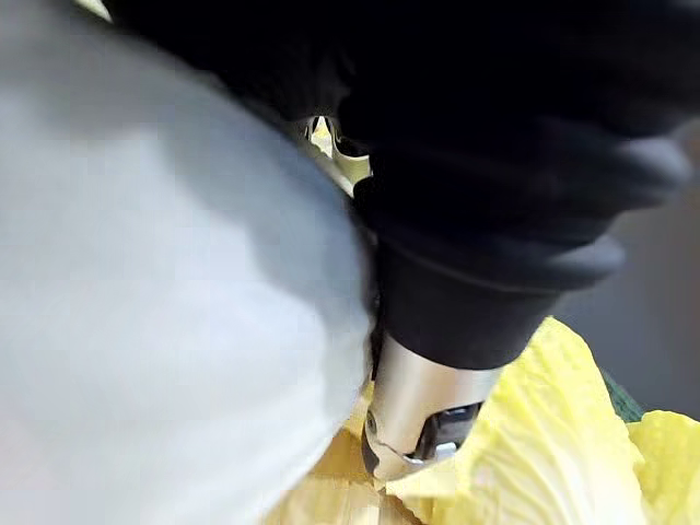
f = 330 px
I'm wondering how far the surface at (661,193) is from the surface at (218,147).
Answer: Close to 6.8 cm.
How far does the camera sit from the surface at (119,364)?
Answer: 4.8 cm from the camera.
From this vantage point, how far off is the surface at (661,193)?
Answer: Roughly 4.8 cm.
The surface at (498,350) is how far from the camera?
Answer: Its depth is about 6.6 cm.
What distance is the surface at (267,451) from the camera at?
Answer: Maybe 6.5 cm.
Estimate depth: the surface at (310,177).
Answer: About 6.5 cm.
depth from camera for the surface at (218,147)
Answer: It's 5.4 cm away.
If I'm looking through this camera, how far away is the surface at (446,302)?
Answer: I'd say 6.1 cm.
